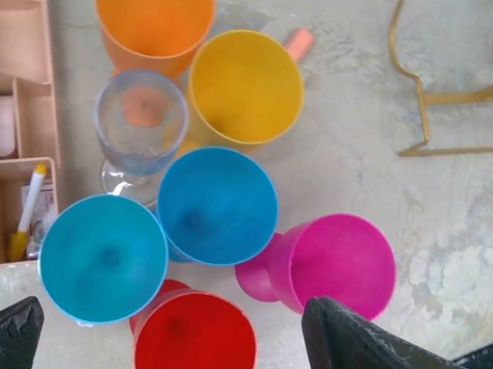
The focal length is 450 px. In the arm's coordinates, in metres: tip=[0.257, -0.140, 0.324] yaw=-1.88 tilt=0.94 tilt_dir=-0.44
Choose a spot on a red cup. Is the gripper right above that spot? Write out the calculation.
Red cup: at (190, 328)
Where the gripper would land: (152, 289)
Offset right in the image ≈ 0.037 m
Offset up in the image ≈ -0.037 m
Image right, in the arm's axes = (cos(yaw), sin(yaw)) = (cos(-1.88), sin(-1.88)) = (-0.304, -0.953)
Image up, in the arm's axes = (-sin(yaw), cos(yaw)) = (0.953, -0.304)
Move = offset right * image right + offset up * image up = 0.037 * (-0.304, -0.953) + (-0.037) * (0.953, -0.304) = (-0.047, -0.024) m
Target = tip + move = (0.257, -0.140) + (-0.047, -0.024) = (0.210, -0.164) m
Length of the move = sqrt((-0.047)^2 + (-0.024)^2) = 0.053 m
Lined up (within 0.02 m)? 0.053 >= 0.02, so no
